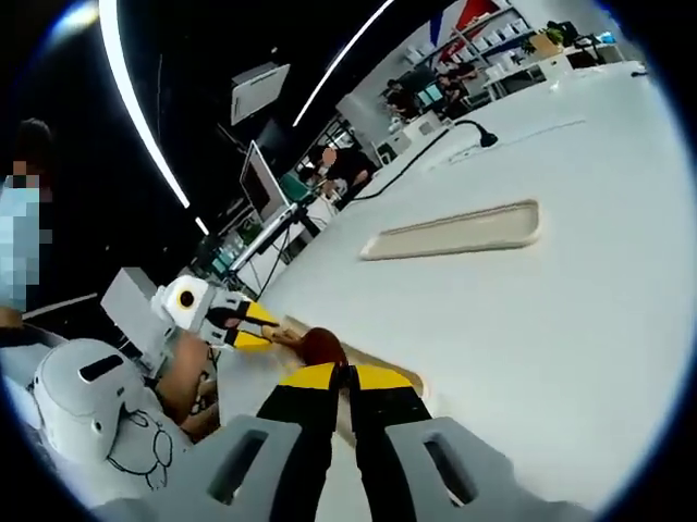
Checking the spot at pixel (169, 189) against the spot at pixel (283, 70), the farther from the camera turns out to be the spot at pixel (169, 189).
In the depth comparison of the spot at pixel (281, 75) and the spot at pixel (466, 200), the closer one is the spot at pixel (466, 200).
The estimated depth of the spot at pixel (509, 258) from the camera is fourteen centimetres.
From the lens, the spot at pixel (449, 394) is about ten centimetres away.
The camera sees the spot at pixel (410, 334) at a depth of sixteen centimetres.
